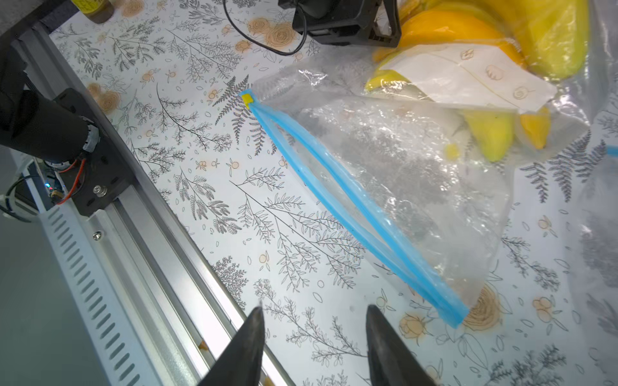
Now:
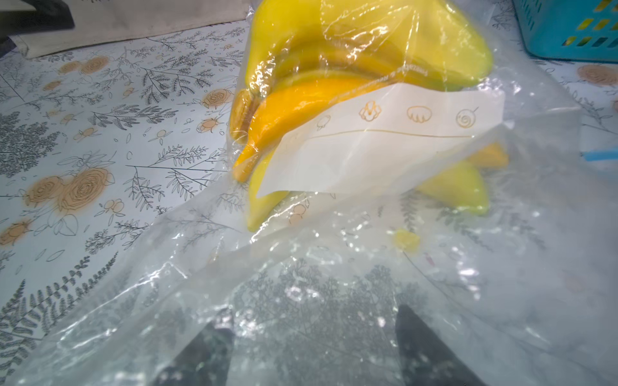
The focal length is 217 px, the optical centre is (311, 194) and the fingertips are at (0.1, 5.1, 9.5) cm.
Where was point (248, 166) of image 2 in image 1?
[384, 55]
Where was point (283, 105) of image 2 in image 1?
[431, 23]
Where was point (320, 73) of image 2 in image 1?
[472, 9]
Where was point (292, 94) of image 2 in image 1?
[444, 18]
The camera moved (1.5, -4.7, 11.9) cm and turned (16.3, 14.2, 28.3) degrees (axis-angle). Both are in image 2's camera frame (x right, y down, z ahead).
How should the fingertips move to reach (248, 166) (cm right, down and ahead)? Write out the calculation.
Same point in image 1: (384, 55)
Lens distortion: small, but non-square pixels can throw off triangulation
Depth by eye ≈ 16.5 cm
Right of the camera = (x - centre x) · depth / focal length = (248 - 311) · 16.5 / 217 = -4.8 cm
Down from the camera = (y - centre y) · depth / focal length = (166 - 194) · 16.5 / 217 = -2.1 cm
From the fingertips = (right, down, depth) - fingertips = (-4.8, -2.1, 16.5) - (0.1, 5.1, 9.5) = (-4.9, -7.2, 7.0) cm
Between the fingers? no
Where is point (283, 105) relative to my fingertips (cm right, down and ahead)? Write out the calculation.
Same point in image 1: (431, 23)
Lens distortion: small, but non-square pixels can throw off triangulation
Depth by eye ≈ 15.6 cm
Right of the camera ≈ -2.0 cm
Down from the camera ≈ -6.0 cm
From the fingertips = (right, down, depth) - fingertips = (-2.0, -6.0, 15.6) - (0.1, 5.1, 9.5) = (-2.1, -11.1, 6.1) cm
Between the fingers? no
